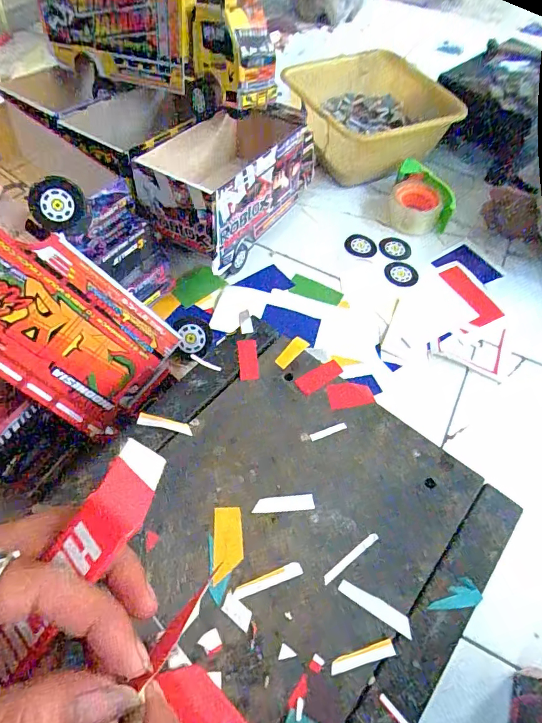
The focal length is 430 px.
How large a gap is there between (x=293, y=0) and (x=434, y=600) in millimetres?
1425

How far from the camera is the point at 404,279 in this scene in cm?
70.3

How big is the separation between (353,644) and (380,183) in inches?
29.45

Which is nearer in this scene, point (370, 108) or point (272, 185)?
point (272, 185)

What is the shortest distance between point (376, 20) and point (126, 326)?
51.54 inches

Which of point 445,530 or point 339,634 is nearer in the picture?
point 339,634

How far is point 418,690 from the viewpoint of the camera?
0.259 meters

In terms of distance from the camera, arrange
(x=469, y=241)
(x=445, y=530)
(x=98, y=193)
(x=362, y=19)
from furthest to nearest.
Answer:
(x=362, y=19)
(x=469, y=241)
(x=98, y=193)
(x=445, y=530)

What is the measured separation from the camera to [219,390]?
1.197 feet

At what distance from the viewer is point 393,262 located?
0.721 metres

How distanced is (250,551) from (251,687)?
75 mm

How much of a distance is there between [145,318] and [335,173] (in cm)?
51.9

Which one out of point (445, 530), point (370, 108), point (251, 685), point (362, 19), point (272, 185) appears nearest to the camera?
point (251, 685)

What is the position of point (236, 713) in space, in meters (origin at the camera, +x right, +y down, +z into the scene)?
(-0.020, 0.202, 0.246)

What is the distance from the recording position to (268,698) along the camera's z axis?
25.3 centimetres

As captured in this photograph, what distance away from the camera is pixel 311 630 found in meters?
0.274

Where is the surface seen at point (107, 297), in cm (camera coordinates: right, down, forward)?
(-16.0, -6.2, 42.1)

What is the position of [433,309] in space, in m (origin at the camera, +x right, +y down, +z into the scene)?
(0.256, -0.082, 0.675)

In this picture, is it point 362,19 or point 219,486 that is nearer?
point 219,486

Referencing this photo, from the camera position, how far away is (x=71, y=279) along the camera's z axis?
40.8cm

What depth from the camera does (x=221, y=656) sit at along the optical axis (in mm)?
264

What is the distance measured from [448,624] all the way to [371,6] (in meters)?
1.445

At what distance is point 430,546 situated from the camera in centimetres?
30.3
